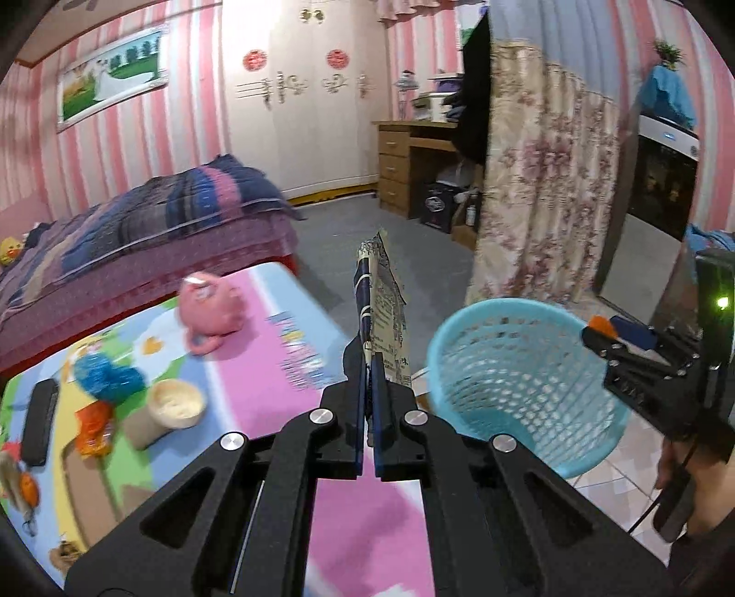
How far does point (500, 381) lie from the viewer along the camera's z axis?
408 millimetres

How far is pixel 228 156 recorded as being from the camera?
2013 millimetres

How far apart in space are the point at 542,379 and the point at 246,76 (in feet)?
8.465

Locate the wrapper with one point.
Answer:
[384, 317]

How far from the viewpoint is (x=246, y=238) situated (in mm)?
999

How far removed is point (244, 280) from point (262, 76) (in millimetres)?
2253

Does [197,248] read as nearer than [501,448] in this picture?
No

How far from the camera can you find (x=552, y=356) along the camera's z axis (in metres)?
0.345

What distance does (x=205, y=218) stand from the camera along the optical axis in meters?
0.883

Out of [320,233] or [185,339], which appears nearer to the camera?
[185,339]

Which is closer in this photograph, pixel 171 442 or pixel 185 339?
pixel 171 442

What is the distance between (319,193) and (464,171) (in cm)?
138.9

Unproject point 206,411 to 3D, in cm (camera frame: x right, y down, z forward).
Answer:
(-16.5, 12.2, 23.9)

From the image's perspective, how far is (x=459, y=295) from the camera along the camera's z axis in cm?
125.0

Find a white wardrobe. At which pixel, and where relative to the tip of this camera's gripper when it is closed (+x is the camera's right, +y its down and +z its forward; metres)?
(317, 101), offset (-0.436, -1.707, 1.931)

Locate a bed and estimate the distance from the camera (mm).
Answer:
(152, 221), 806 mm

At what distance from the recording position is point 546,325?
1.116 ft

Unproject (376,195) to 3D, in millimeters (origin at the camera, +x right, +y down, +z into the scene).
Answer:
(90, -920, 2605)

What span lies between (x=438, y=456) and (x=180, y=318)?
0.348 m

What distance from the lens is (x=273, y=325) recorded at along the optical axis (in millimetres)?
345

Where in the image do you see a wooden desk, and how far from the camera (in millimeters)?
(414,166), 1840 millimeters

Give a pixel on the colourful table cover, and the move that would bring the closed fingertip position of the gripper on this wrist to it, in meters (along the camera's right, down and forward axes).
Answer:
(294, 340), offset (-0.085, 0.022, 0.194)
